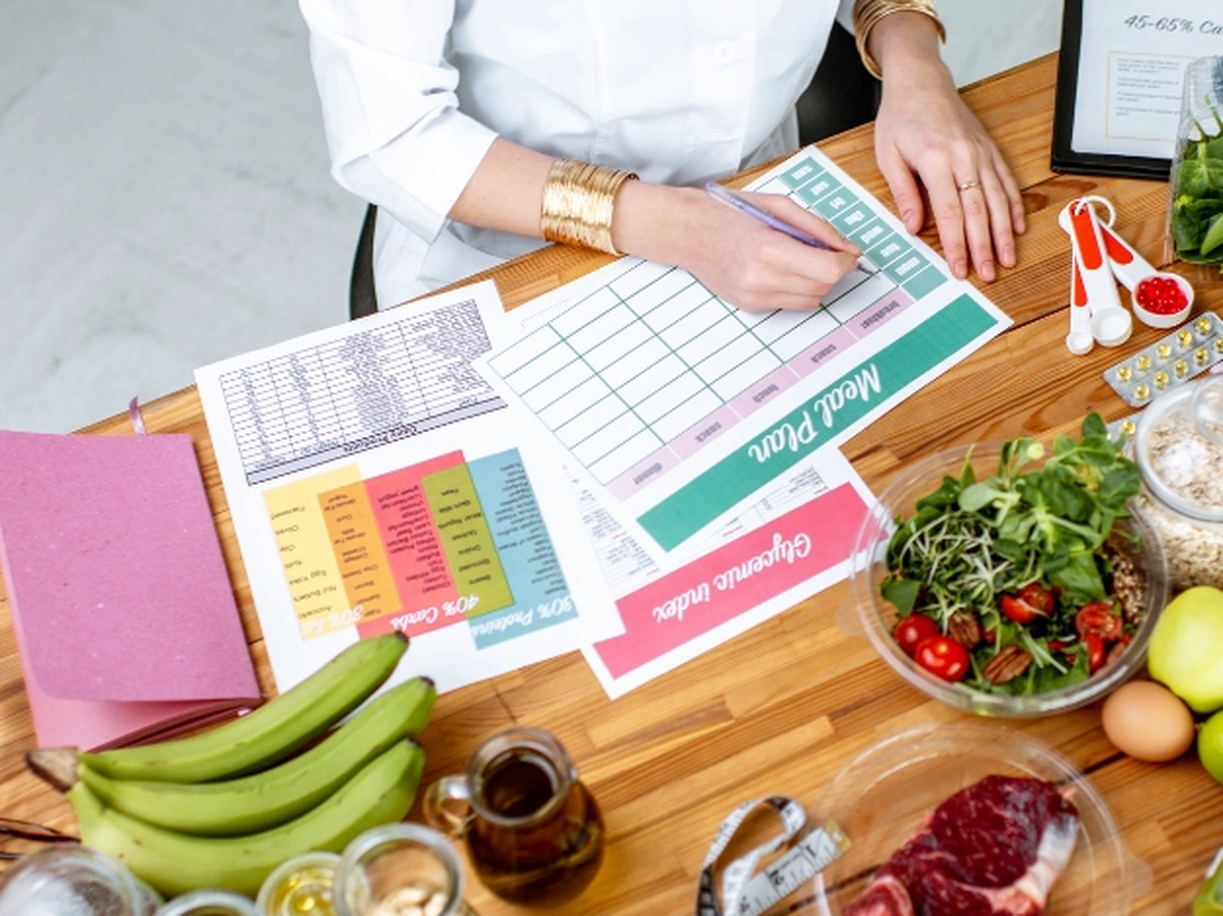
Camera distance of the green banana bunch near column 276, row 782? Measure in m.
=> 1.186 m
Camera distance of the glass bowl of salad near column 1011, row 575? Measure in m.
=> 1.221 m
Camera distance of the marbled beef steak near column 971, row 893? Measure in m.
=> 1.159 m
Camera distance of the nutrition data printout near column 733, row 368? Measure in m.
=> 1.383 m
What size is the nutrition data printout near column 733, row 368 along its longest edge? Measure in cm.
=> 28.1 cm
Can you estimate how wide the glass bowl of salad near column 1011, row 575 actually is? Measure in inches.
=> 6.8 in
